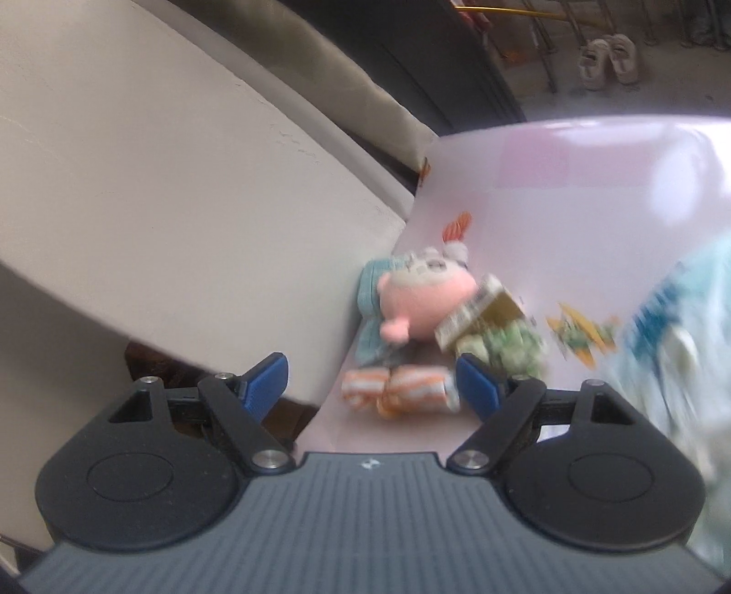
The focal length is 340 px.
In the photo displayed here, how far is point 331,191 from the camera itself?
17.11 inches

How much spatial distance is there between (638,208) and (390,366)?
318 mm

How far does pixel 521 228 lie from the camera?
0.35 meters

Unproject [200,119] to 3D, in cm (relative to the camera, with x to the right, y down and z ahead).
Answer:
(-19.2, -18.4, 31.2)

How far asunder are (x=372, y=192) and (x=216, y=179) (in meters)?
0.22

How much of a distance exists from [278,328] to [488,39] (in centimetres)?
134.5

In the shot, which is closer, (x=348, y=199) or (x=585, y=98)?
(x=348, y=199)

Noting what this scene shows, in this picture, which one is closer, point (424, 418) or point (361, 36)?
point (424, 418)

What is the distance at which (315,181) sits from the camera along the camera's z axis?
1.370 feet

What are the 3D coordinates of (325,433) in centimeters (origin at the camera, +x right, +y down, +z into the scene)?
(-6.2, 19.2, 40.6)

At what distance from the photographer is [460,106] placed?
2.099 feet

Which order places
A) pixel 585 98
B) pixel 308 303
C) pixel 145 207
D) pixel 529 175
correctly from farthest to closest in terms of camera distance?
pixel 585 98
pixel 308 303
pixel 529 175
pixel 145 207

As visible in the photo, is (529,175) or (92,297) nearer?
(92,297)

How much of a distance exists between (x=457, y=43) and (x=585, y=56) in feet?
2.05

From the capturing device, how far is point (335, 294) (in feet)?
1.54

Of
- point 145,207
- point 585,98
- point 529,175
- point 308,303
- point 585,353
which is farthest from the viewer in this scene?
point 585,98

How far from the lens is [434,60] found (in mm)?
571

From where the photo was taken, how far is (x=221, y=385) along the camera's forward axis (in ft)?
0.28

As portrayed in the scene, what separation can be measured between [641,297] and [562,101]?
0.99 m

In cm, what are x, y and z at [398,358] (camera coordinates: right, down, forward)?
(2.9, 8.5, 38.0)

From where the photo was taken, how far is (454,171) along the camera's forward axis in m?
0.47

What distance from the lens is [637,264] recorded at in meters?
0.24

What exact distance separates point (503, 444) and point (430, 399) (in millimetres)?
239
